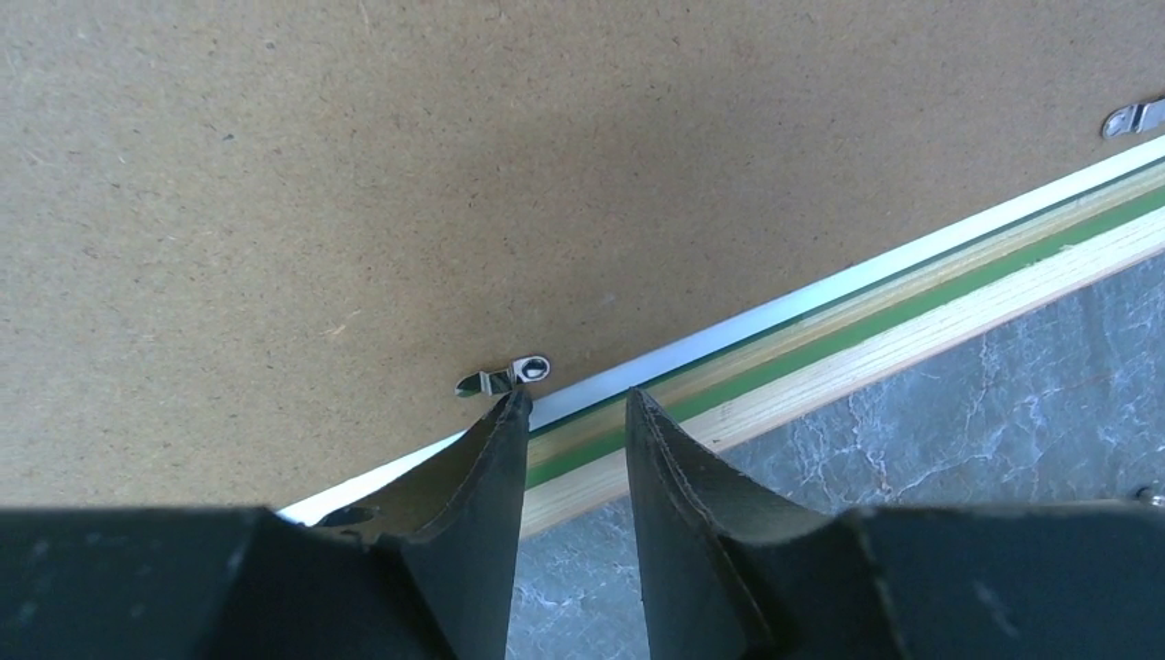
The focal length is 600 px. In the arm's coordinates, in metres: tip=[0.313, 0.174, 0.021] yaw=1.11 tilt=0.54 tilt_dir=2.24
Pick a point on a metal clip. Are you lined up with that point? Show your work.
Metal clip: pixel (528, 370)
Going straight down, the gripper lands at: (567, 385)
Offset right in the picture ≈ -0.010 m
Offset up in the picture ≈ 0.006 m
Picture right, in the arm's axes = (cos(yaw), sin(yaw)) = (cos(1.11), sin(1.11)) = (0.445, 0.896)
Picture up, in the arm's axes = (-sin(yaw), cos(yaw)) = (-0.896, 0.445)
Move = offset right × picture right + offset up × picture up = -0.010 × (0.445, 0.896) + 0.006 × (-0.896, 0.445) = (-0.010, -0.006) m
Goal = tip + move = (0.313, 0.174) + (-0.010, -0.006) = (0.303, 0.168) m
Length of the move = √((-0.010)² + (-0.006)²) = 0.012 m
Lined up (within 0.02 m)? 0.012 < 0.02, so yes
